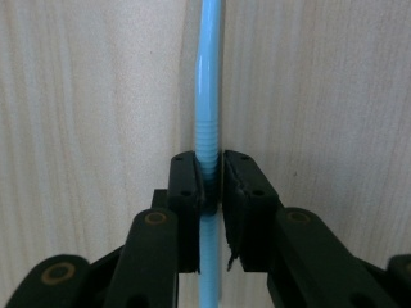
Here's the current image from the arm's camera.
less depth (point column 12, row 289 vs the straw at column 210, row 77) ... straw at column 210, row 77
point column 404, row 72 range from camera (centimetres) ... 10.0
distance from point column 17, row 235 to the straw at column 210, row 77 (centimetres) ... 11.0
